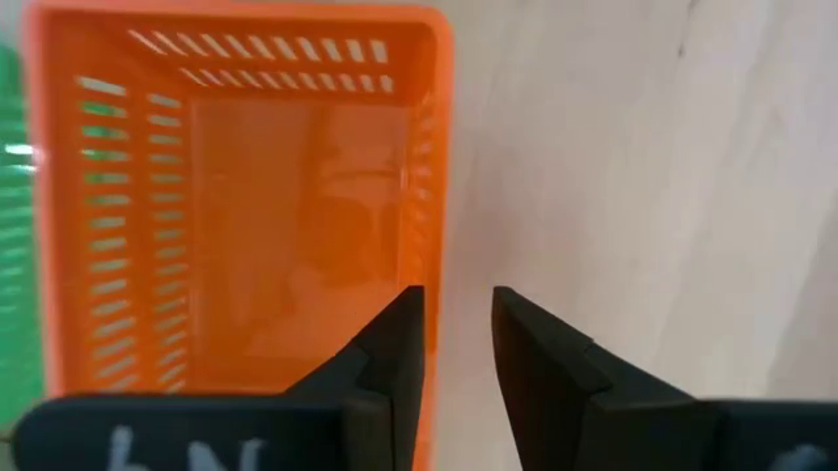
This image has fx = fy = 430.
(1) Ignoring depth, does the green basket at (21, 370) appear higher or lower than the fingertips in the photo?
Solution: lower
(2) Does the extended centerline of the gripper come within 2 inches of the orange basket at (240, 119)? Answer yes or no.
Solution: no
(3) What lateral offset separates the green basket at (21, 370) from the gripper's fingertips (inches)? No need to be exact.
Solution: left by 7
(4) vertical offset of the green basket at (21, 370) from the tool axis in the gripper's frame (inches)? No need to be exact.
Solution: down by 2
